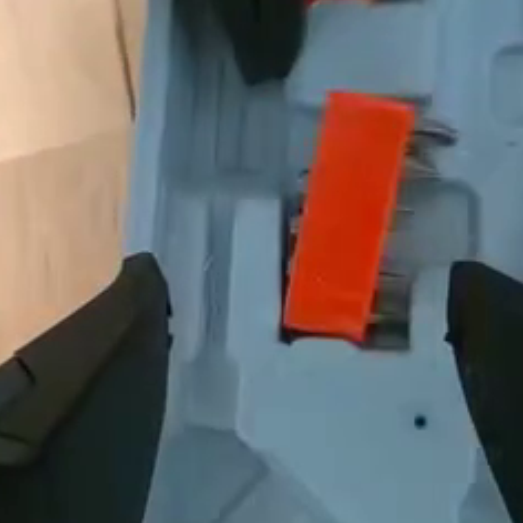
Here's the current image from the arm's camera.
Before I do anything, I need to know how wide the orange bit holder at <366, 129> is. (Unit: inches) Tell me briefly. Close to 0.7 inches.
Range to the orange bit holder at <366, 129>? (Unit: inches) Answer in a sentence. It's roughly 5.7 inches from the lens.
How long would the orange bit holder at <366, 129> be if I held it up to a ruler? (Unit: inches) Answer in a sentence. I'd say 1.9 inches.
